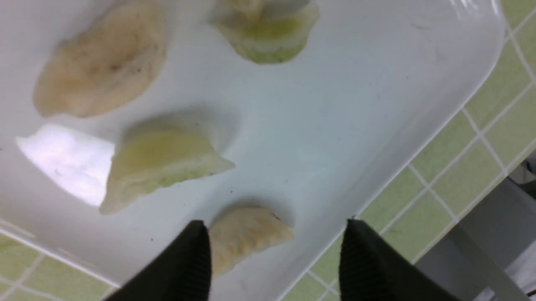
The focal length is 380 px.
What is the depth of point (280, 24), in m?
0.17
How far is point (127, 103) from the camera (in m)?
0.17
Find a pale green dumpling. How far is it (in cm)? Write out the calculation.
Position in the image: (269, 42)
Edge pixels: (268, 19), (278, 63)
Size in the image = sqrt((278 - 268)^2 + (63 - 19)^2) = 45 px
Actual size: about 2.0 cm
Distance = focal length * actual size / size in the image = 380 * 2.0 / 45 = 16.9 cm
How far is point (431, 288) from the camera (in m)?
0.08
